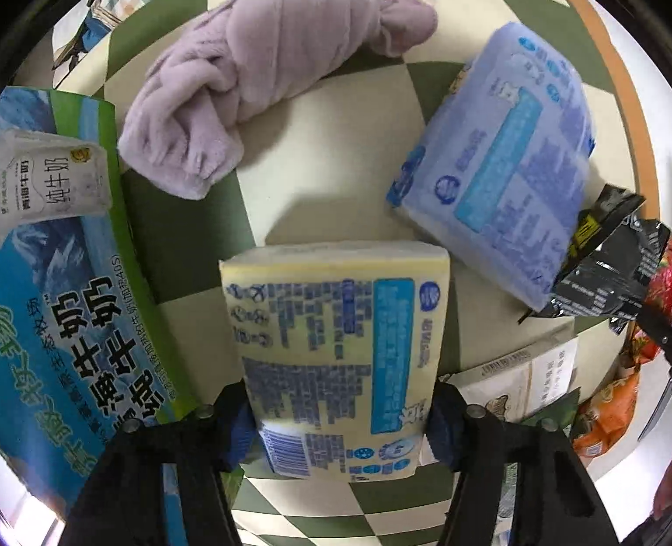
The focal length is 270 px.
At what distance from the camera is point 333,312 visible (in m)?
0.066

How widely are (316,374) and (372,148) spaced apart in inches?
3.27

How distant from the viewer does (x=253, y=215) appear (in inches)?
4.19

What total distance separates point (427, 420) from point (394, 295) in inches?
1.99

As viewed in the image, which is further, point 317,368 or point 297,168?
point 297,168

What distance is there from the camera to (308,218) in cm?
10.5

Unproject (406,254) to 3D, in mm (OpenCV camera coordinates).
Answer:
(17, -5, 64)

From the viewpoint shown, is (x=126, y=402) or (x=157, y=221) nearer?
(x=126, y=402)

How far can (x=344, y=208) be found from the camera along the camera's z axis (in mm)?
103

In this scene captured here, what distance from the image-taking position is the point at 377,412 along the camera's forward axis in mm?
75

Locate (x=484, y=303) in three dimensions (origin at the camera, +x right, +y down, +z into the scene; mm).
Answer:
(68, 13, 109)

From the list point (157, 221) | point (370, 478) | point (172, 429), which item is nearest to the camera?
point (172, 429)

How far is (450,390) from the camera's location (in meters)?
0.083

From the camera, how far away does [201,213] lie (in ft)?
0.356

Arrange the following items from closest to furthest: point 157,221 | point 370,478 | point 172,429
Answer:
point 172,429
point 370,478
point 157,221

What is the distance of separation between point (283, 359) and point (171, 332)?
0.314ft

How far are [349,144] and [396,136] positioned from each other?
0.73 inches

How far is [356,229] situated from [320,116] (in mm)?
48

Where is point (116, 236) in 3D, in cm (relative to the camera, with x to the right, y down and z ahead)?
(-11.0, -2.0, 10.0)

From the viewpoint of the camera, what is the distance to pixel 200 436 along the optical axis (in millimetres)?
59

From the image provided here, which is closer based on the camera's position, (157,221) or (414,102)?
(414,102)

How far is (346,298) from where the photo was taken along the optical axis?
0.065m
